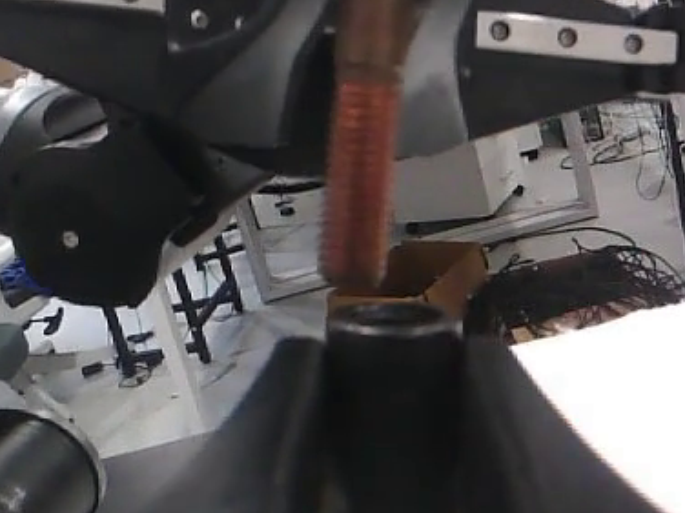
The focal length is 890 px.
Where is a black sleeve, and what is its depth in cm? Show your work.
Position in the image: (390, 446)
Edge pixels: (327, 450), (458, 450)
Apparent size = 458 − 327 = 131 px
Real size ≈ 1.6 cm
Depth = focal length × real size ÷ apparent size = 890 × 1.6 ÷ 131 = 10.9 cm
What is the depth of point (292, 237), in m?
3.428
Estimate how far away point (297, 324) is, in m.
2.660
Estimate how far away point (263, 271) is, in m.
3.049
